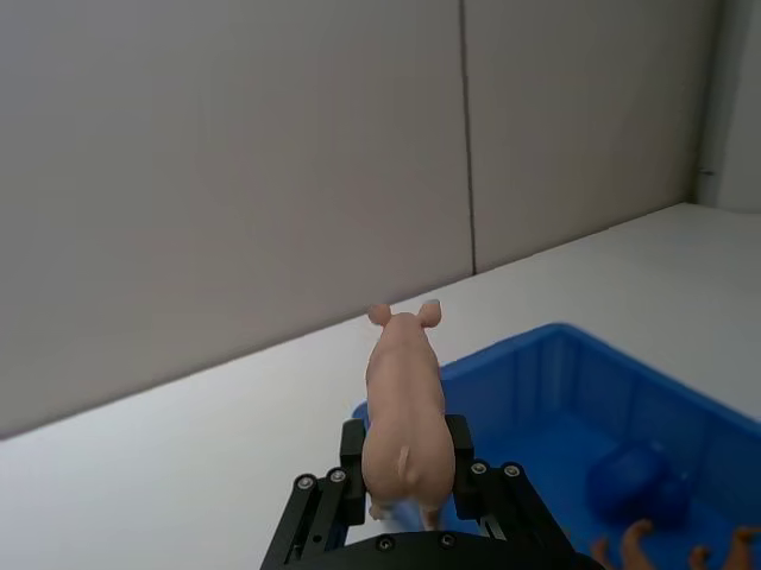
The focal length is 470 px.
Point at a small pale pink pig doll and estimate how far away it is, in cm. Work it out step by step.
Position in the image: (408, 451)
Edges: (369, 415), (444, 415)
Apparent span = 444 − 369 = 75 px
Real span ≈ 2.6 cm
Distance = focal length × real span ÷ apparent span = 470 × 2.6 ÷ 75 = 16.3 cm
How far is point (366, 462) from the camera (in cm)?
15.3
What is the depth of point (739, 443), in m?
0.242
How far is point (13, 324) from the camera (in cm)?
38.3
